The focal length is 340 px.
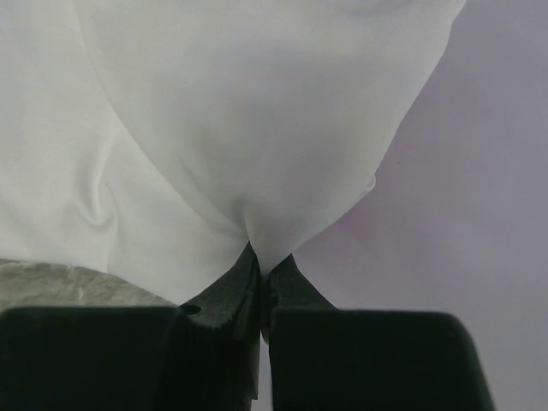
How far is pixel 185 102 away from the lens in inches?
7.96

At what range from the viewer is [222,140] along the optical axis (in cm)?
19.9

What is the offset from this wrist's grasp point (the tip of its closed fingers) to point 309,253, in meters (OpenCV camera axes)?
(0.036, 0.036, 0.215)

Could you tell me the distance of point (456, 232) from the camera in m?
0.248

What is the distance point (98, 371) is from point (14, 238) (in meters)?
0.263

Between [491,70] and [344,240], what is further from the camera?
[344,240]

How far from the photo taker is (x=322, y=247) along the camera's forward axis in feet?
1.156

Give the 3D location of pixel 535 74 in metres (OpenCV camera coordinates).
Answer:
(0.168, -0.086, 0.220)

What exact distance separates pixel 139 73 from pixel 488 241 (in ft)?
0.836

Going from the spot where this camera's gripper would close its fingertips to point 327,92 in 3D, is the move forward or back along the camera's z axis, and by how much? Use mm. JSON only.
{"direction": "forward", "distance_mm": 59}

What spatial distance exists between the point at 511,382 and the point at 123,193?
0.915ft

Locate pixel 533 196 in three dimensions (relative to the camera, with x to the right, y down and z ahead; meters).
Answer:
(0.162, -0.005, 0.213)

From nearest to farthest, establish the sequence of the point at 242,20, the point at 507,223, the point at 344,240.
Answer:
1. the point at 242,20
2. the point at 507,223
3. the point at 344,240

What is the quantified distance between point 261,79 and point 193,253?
0.376 ft

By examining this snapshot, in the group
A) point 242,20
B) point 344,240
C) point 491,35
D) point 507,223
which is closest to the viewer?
point 242,20

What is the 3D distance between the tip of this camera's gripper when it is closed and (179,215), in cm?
8.6

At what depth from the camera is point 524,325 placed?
0.210m

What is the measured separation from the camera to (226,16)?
0.197 meters

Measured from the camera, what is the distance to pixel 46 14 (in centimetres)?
20.0

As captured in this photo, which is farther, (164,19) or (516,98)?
(516,98)

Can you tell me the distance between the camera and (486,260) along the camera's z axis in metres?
0.230

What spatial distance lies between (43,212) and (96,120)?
7.6cm

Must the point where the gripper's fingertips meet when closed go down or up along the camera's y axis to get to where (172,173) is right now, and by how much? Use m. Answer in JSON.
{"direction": "up", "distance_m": 0.037}

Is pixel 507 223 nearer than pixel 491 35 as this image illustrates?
Yes

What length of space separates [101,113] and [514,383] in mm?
316

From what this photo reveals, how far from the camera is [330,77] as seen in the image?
0.208m

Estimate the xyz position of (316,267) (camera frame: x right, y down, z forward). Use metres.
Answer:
(0.038, 0.067, 0.355)
